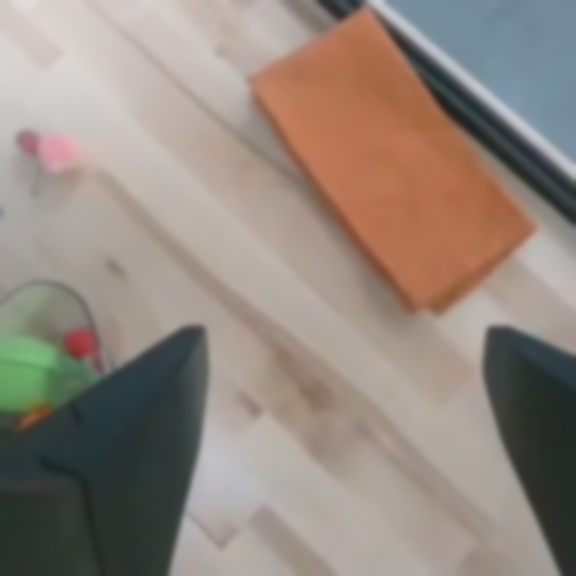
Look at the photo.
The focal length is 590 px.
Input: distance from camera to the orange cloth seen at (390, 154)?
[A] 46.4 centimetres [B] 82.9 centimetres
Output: A
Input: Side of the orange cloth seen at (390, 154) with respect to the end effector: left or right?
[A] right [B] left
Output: A
